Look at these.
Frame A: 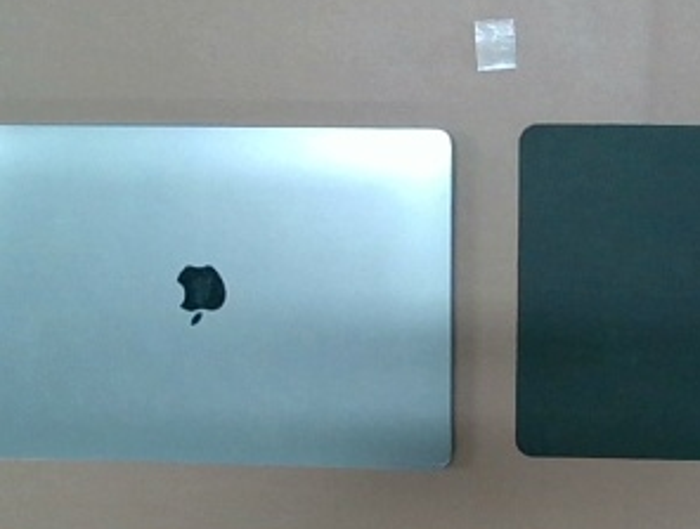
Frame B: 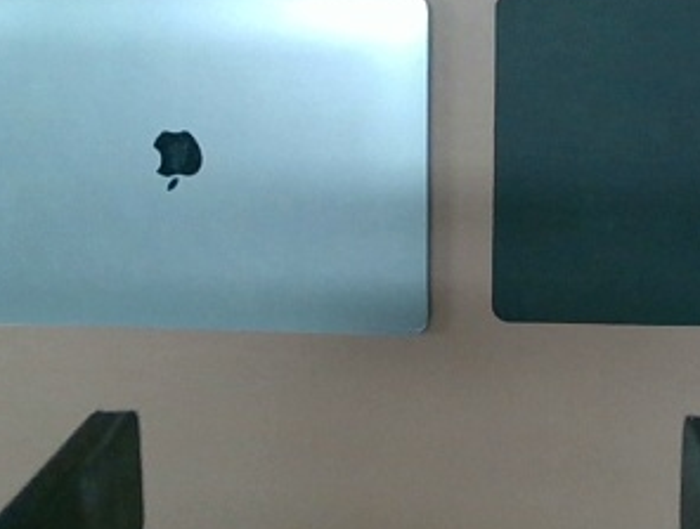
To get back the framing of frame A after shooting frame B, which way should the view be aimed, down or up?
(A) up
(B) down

A

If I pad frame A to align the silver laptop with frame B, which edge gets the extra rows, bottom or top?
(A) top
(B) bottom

B

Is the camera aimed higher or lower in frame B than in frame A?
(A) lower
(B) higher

A

